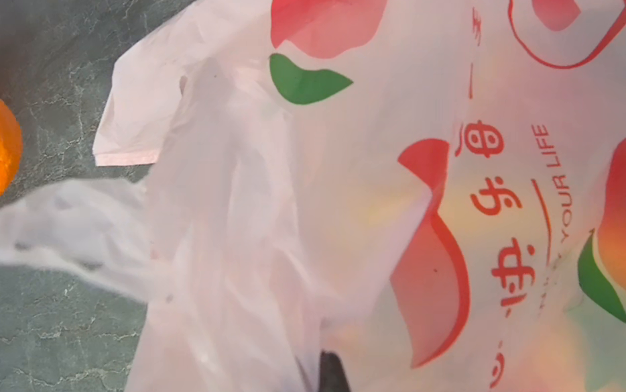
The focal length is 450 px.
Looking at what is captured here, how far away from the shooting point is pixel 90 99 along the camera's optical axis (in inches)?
15.41

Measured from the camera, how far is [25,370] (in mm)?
444

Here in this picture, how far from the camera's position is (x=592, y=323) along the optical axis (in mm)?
208

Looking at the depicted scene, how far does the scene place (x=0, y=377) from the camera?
18.32 inches

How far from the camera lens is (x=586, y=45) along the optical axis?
20.8cm

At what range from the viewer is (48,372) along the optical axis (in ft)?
1.40

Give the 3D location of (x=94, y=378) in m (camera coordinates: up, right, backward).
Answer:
(-0.138, -0.183, -0.394)

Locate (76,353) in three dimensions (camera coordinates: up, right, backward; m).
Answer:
(-0.123, -0.205, -0.406)

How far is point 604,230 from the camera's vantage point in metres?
0.21

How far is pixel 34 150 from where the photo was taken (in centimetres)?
43.3

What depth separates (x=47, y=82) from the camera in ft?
1.39

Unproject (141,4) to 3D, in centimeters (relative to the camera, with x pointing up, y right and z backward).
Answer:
(15.1, -14.5, -35.8)
